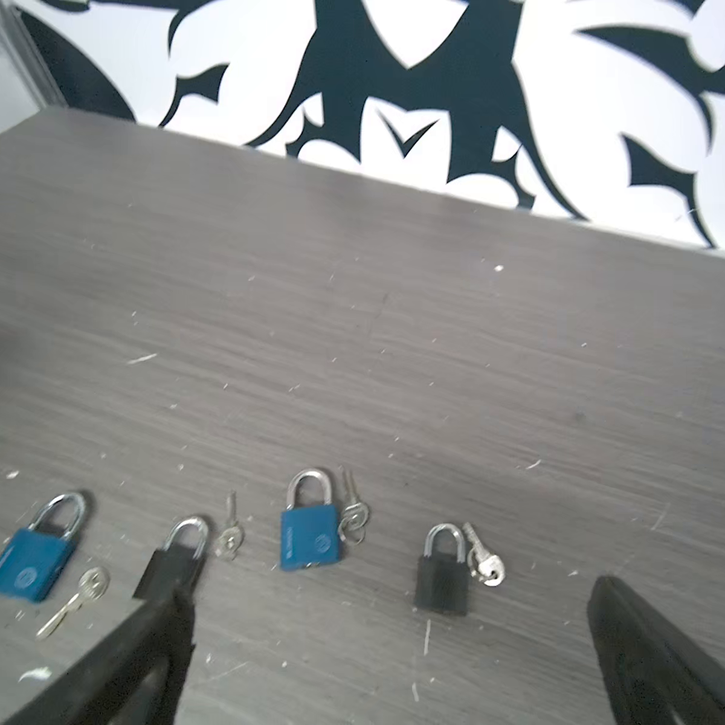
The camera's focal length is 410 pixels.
Laterally, the blue padlock located at (29, 565) lies away from the gripper tips by 22.9 cm to the left.
Straight-line range from the fingertips to the dark padlock located at (443, 575): 18.3 cm.
The distance between the lens and the blue padlock located at (29, 565) is 25.6 cm.
Relative to the jaws, the side-to-side position of the key located at (93, 582) is 19.3 cm to the left.
